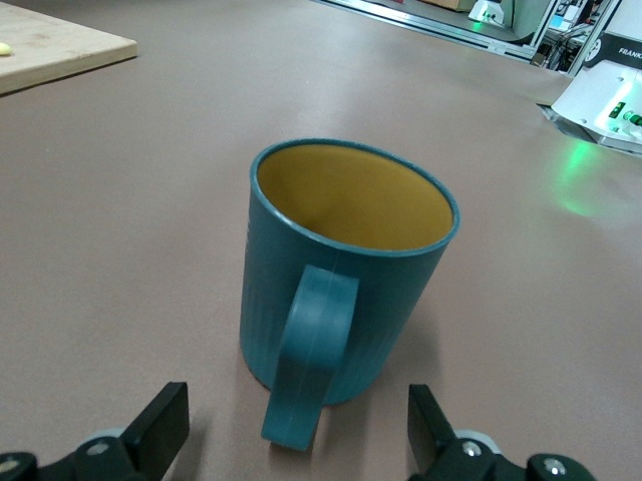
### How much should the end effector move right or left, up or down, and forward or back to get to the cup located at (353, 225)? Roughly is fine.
right 3 cm, up 7 cm and forward 4 cm

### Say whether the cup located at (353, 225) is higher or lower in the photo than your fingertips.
higher

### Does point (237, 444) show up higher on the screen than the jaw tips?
no

